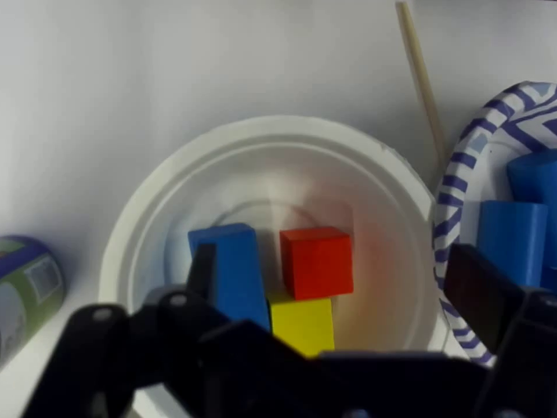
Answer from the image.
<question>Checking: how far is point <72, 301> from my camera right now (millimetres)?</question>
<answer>226 mm.</answer>
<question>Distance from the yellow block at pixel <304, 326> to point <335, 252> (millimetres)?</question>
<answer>41 mm.</answer>
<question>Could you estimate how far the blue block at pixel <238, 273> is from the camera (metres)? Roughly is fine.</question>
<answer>0.21 m.</answer>
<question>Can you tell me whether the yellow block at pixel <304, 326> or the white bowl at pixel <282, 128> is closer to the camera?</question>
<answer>The white bowl.</answer>
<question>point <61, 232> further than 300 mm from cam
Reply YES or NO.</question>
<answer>NO.</answer>
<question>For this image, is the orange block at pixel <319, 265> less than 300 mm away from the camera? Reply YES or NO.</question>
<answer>YES.</answer>
